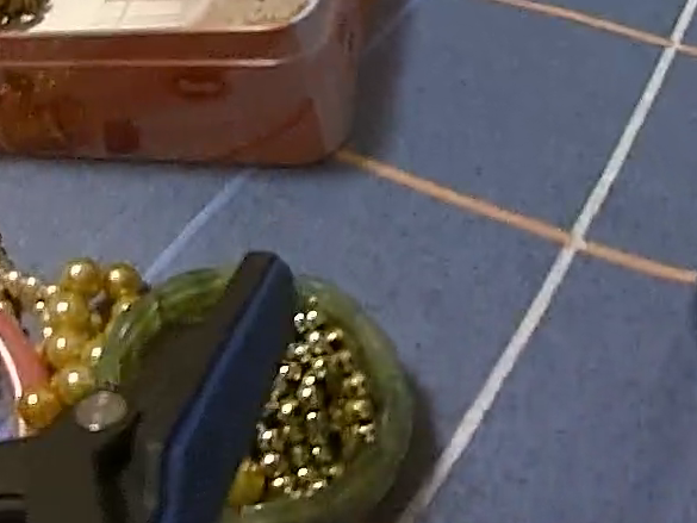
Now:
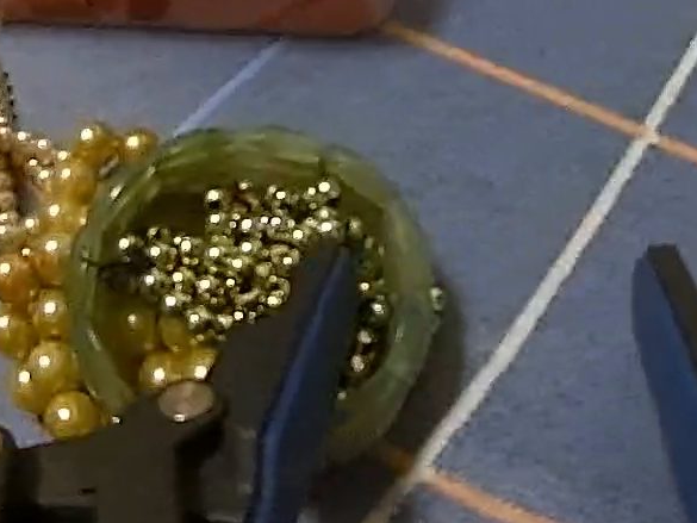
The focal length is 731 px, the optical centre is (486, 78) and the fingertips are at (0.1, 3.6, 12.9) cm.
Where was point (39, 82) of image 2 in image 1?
[27, 214]
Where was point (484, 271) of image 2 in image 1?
[439, 372]
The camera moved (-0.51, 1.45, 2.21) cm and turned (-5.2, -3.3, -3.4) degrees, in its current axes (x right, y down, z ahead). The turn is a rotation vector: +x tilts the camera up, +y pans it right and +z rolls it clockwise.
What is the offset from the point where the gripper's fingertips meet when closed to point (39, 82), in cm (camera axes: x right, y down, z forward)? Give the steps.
In image 1: (27, 214)
Lens distortion: too large to triangulate
Estimated depth ≈ 17.9 cm
Right of the camera ≈ -12.6 cm
Down from the camera ≈ 0.1 cm
From the fingertips = (right, down, depth) - fingertips = (-12.6, 0.1, 17.9) - (0.1, 3.6, 12.9) = (-12.7, -3.5, 5.0) cm
Between the fingers? no
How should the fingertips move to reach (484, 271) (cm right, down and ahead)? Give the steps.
In image 1: (439, 372)
Lens distortion: too large to triangulate
Estimated depth ≈ 14.3 cm
Right of the camera = (x - centre x) · depth / focal length = (484 - 486) · 14.3 / 731 = 0.0 cm
Down from the camera = (y - centre y) · depth / focal length = (271 - 78) · 14.3 / 731 = 3.8 cm
From the fingertips = (right, down, depth) - fingertips = (0.0, 3.8, 14.3) - (0.1, 3.6, 12.9) = (-0.1, 0.2, 1.4) cm
Between the fingers? maybe
